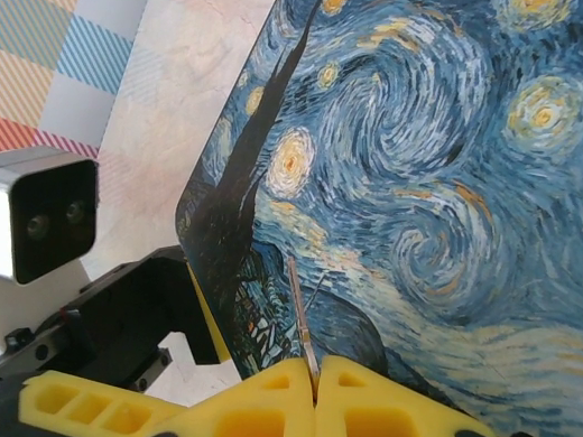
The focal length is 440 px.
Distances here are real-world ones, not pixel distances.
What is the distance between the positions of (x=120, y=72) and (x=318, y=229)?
0.681 m

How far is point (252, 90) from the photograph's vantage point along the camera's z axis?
6.54 inches

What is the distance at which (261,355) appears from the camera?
0.420 ft

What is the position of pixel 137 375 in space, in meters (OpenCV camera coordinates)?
(-0.071, 0.073, 0.206)

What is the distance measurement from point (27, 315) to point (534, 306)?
0.605 ft

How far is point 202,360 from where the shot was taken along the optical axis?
23.3 centimetres

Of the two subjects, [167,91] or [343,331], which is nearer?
[343,331]

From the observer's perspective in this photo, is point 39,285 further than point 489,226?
Yes

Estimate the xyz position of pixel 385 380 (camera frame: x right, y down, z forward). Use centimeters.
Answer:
(1.7, 2.9, 7.9)

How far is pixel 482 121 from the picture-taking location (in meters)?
0.089

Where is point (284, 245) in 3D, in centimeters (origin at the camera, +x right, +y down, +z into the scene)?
(-0.2, 0.8, 13.1)

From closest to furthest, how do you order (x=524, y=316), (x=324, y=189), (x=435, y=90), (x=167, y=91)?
(x=524, y=316)
(x=435, y=90)
(x=324, y=189)
(x=167, y=91)

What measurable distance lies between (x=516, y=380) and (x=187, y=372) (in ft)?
0.885

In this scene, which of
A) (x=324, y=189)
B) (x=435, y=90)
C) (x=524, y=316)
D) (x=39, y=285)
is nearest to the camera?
(x=524, y=316)

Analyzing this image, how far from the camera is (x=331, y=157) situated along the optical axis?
0.124 metres

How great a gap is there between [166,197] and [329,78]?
0.992ft

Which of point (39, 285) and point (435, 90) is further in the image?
point (39, 285)

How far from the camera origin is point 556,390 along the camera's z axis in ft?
0.223

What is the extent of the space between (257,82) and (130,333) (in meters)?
0.125

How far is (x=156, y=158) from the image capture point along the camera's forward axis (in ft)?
1.476

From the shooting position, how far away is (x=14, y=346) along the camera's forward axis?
16.8cm

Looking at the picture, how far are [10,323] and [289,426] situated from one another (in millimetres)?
155

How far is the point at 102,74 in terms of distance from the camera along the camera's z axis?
26.95 inches
